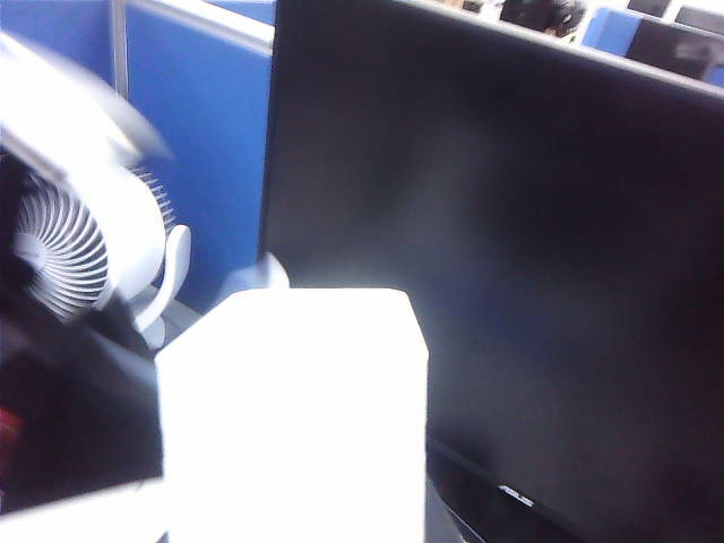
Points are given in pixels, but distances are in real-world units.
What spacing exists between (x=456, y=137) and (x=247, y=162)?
38.4 centimetres

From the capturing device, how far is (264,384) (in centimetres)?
6.9

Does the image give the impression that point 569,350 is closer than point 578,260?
No

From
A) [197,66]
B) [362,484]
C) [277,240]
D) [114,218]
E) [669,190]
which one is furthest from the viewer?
[197,66]

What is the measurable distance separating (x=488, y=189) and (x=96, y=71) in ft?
1.958

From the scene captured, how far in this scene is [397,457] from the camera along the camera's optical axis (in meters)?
0.074

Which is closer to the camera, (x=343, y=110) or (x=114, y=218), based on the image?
(x=343, y=110)

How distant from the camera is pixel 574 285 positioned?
0.348 meters

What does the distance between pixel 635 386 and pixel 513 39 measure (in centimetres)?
24.4

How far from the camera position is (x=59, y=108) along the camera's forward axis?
0.457 ft

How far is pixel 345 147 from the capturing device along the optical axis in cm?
39.7

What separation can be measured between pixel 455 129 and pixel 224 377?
306 mm

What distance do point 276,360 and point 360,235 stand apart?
0.360 m

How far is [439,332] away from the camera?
0.427 m

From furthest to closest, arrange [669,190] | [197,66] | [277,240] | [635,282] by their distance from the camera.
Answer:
[197,66] > [277,240] > [635,282] > [669,190]

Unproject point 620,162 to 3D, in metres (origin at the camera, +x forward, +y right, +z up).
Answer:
(0.300, 0.146, 0.062)

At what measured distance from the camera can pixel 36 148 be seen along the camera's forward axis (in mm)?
138

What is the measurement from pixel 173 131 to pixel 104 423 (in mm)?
623

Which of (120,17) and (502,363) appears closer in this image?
(502,363)

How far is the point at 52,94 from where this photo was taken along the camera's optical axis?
13.9 cm

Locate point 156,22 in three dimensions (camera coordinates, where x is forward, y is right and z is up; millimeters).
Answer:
(648, -265, 311)

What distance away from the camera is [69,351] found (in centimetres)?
15.9

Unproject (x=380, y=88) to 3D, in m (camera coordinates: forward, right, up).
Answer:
(0.361, 0.008, 0.127)
